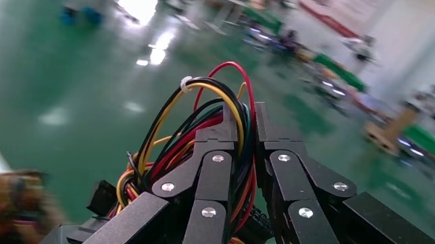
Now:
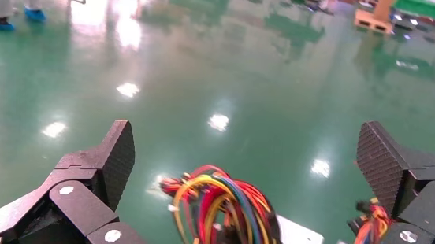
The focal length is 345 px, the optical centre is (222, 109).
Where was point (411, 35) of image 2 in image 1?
[411, 164]
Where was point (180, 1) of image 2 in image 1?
[214, 50]
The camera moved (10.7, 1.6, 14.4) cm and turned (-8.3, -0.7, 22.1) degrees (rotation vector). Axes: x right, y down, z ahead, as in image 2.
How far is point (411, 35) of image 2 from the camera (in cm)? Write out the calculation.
Same point in image 1: (411, 164)
Lens distortion: small
Without the rotation = (411, 164) rotated by (8.3, 0.7, -22.1) degrees = (414, 39)
Disparity in y = 39 - 35 = 4 px, too small to triangulate
Estimated depth ≈ 434.3 cm
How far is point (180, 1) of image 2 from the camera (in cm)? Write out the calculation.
Same point in image 1: (214, 50)
Lens distortion: small
Without the rotation = (214, 50) rotated by (8.3, 0.7, -22.1) degrees = (186, 5)
Disparity in x = 186 - 180 = 6 px, too small to triangulate
Estimated depth ≈ 374.6 cm
